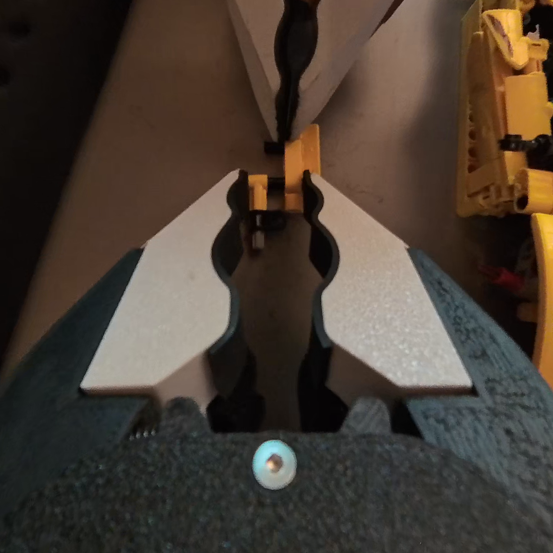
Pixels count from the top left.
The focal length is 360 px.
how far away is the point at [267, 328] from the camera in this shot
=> The depth is 14.9 centimeters.
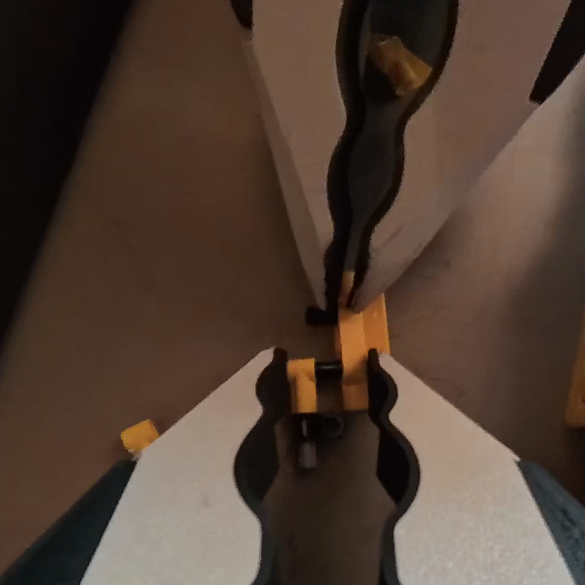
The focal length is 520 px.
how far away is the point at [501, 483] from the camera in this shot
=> The depth is 8.1 centimeters.
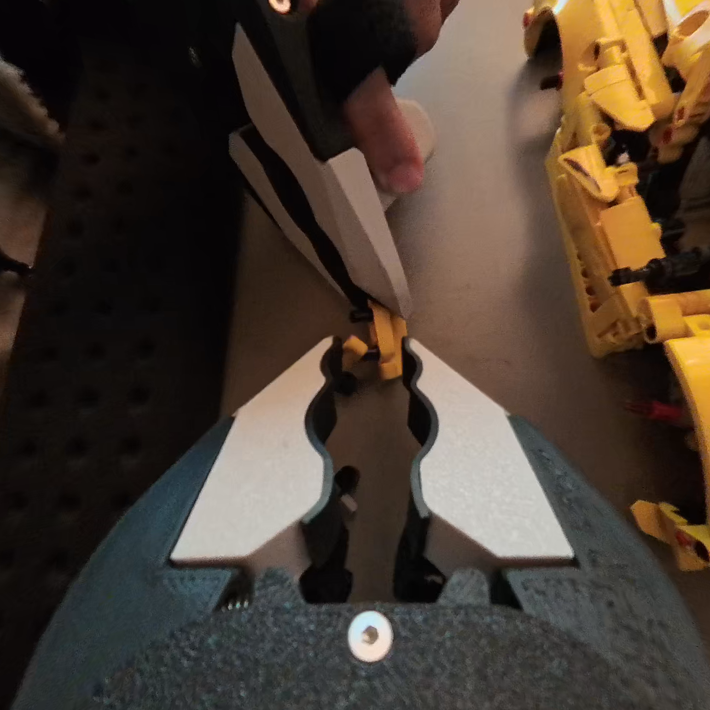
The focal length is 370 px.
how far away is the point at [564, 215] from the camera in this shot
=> The depth is 15.2 centimeters.
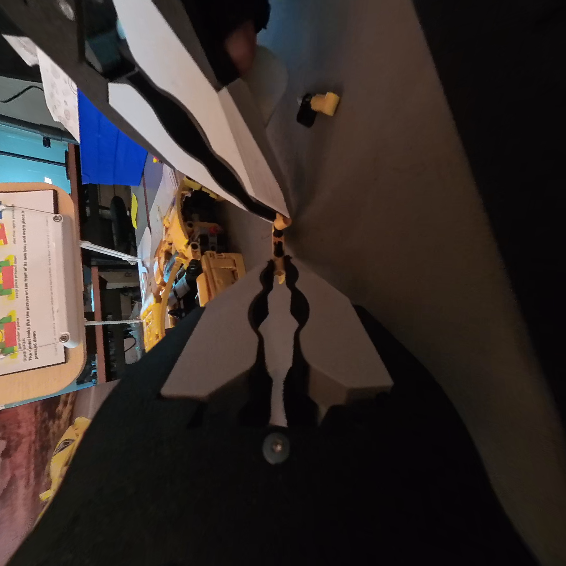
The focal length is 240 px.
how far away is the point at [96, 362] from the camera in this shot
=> The depth is 142.2 centimeters.
